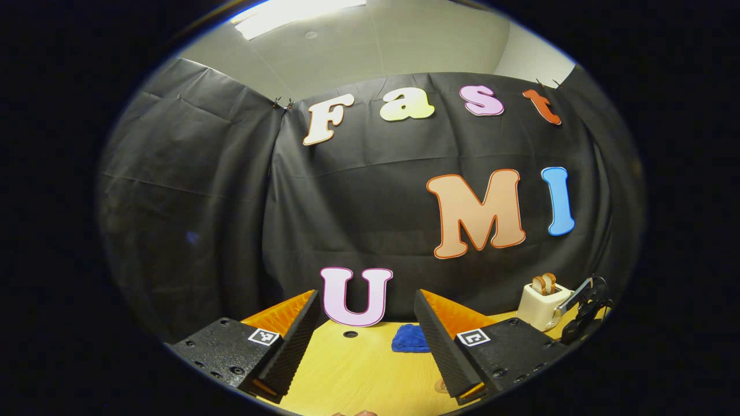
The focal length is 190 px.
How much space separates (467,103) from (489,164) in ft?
1.309

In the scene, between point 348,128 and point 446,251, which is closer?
point 446,251

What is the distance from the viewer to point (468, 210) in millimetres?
552

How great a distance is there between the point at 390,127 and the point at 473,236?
613 millimetres

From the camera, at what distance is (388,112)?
79.2 cm

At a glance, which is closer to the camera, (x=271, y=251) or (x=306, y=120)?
(x=271, y=251)

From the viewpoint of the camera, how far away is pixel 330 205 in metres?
0.741

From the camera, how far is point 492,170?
556 mm

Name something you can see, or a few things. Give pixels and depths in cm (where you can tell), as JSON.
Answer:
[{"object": "worktop", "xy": [352, 375]}, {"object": "towel", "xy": [409, 340], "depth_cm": 42.0}]

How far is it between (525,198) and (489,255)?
0.913ft

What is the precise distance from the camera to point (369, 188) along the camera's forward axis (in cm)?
69.7

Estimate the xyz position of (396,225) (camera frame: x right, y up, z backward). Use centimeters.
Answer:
(9.4, -6.0, -64.3)

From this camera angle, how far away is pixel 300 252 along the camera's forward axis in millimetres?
729

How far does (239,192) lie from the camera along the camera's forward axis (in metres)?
0.650

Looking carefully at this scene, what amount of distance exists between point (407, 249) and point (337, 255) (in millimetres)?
273

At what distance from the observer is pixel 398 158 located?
68.7cm

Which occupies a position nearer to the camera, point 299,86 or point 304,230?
point 304,230

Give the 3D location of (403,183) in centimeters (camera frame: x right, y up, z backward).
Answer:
(12.4, 11.2, -65.4)
